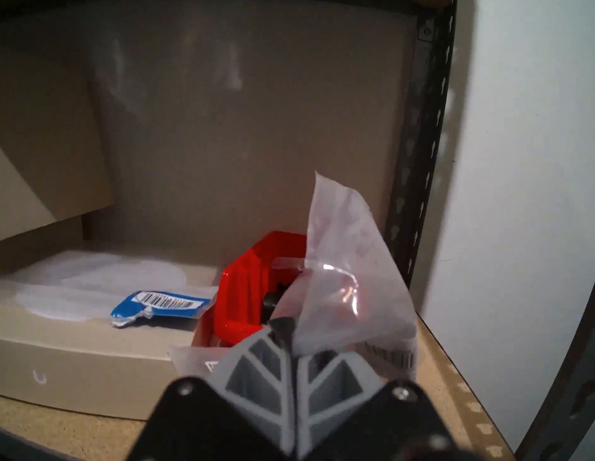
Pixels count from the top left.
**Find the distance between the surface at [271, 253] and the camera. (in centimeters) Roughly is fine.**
32 centimeters

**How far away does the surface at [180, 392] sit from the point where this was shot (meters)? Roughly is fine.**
0.07 meters

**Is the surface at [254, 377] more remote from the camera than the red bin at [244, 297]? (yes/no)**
no

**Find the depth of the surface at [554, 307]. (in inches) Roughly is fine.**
18 inches

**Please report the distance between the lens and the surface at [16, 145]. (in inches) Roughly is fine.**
9 inches

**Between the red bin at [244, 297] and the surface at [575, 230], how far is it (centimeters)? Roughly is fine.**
52 centimeters

